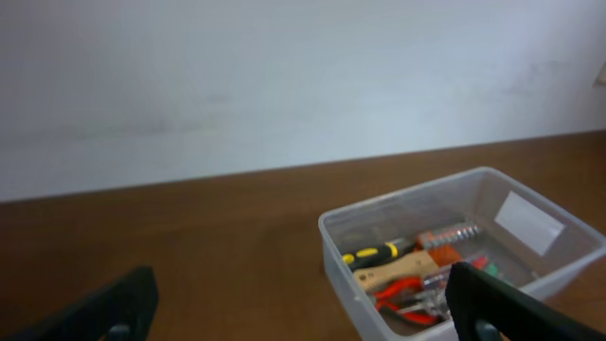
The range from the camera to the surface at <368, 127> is 66.4 centimeters.
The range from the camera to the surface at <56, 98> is 51.3 centimeters.
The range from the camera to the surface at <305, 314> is 39.6 centimeters.
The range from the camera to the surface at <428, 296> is 41.2 centimeters.
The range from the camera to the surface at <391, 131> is 68.0 centimeters.
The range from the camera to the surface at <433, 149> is 73.0 centimeters.
